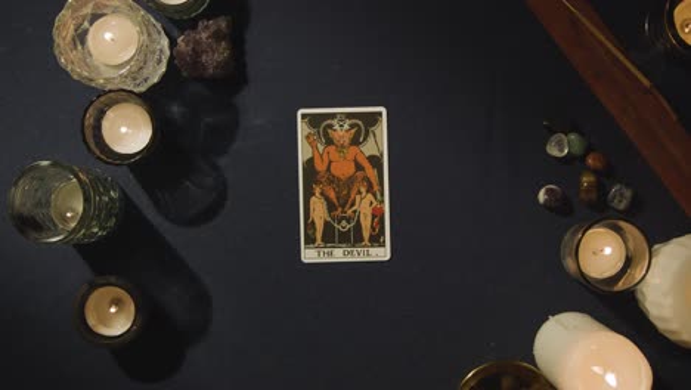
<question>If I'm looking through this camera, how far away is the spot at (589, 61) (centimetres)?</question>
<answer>~68.6 centimetres</answer>
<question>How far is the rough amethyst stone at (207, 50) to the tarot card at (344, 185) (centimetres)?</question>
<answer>~14.6 centimetres</answer>
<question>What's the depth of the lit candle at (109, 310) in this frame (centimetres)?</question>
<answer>~67.0 centimetres</answer>
